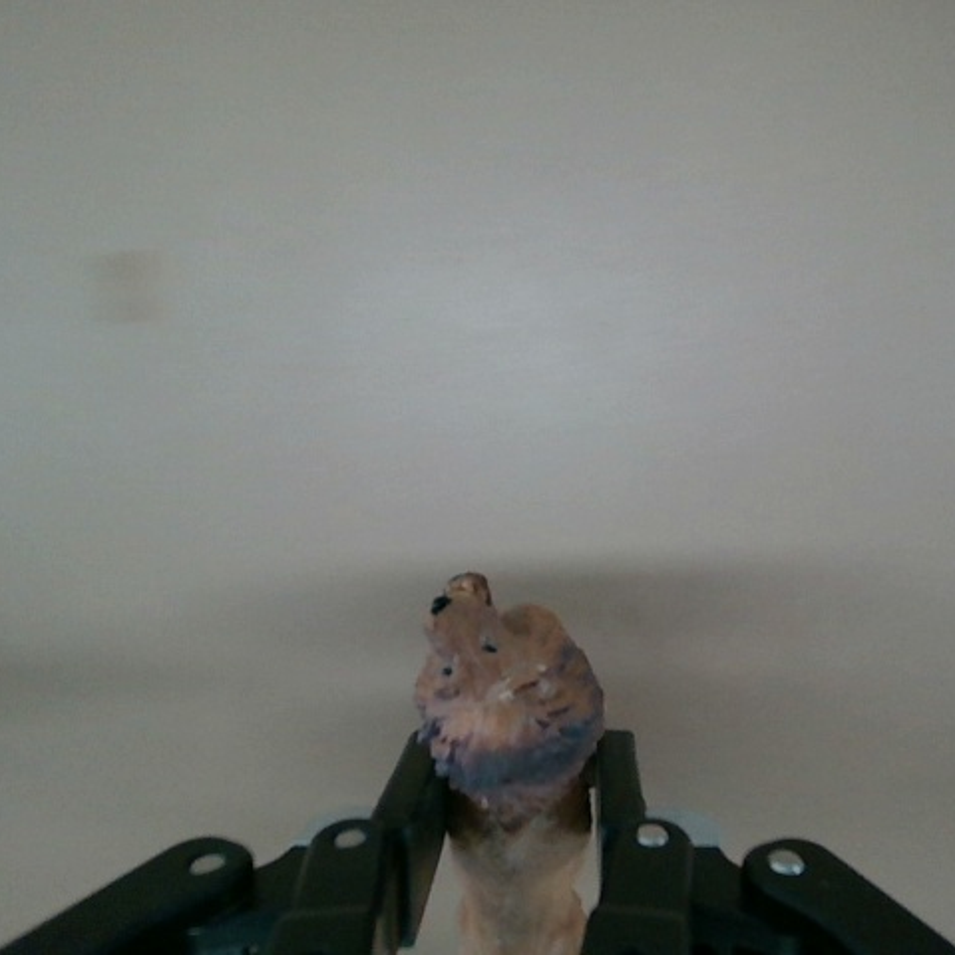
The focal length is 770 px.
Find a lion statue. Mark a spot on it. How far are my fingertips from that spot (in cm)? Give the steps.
Where the fingertips would meet: at (518, 777), depth ~ 16.4 cm
Lion statue: at (508, 725), depth ~ 12.8 cm
Forward = object depth - fingertip depth = 12.8 - 16.4 = -3.6 cm
Right of the fingertips ~ 0.1 cm
Down from the fingertips ~ -2.3 cm
Distance = sqrt(forward**2 + right**2 + down**2) = sqrt((-3.6)**2 + 0.1**2 + (-2.3)**2) = 4.3 cm
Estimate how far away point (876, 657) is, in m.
0.336
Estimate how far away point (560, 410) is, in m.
0.328
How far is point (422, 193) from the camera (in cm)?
32.2
